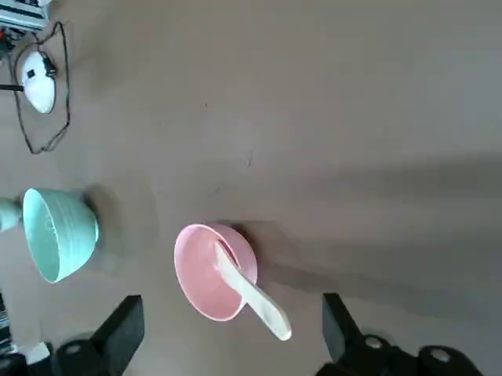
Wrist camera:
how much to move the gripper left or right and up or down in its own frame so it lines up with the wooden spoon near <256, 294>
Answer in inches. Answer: 0.5 inches to the right, then 2.1 inches down
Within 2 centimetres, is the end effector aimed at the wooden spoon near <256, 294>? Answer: no
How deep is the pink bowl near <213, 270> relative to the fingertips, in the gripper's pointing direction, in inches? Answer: about 9.8 inches
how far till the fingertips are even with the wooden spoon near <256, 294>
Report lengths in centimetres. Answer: about 11.3 centimetres
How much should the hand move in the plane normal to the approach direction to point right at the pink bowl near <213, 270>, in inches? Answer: 1.8 inches to the left, then 3.4 inches down
